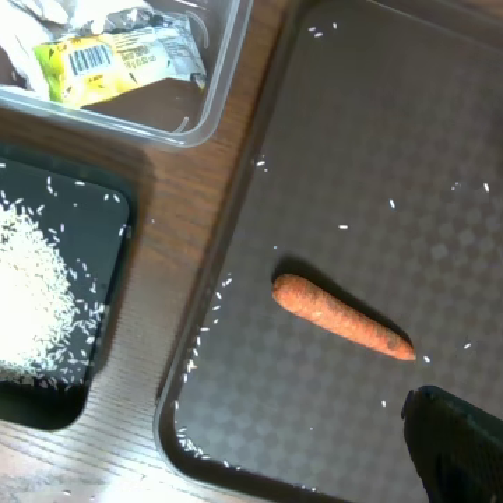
**Question:** Which gripper side, right or left, should face away from the carrot for a sideways push, as the camera sees it?
A: right B: left
**Answer:** B

**Question:** During a right-to-left gripper sweep in the camera's view, is the carrot reached after or before the gripper's present spot?
A: after B: before
**Answer:** B

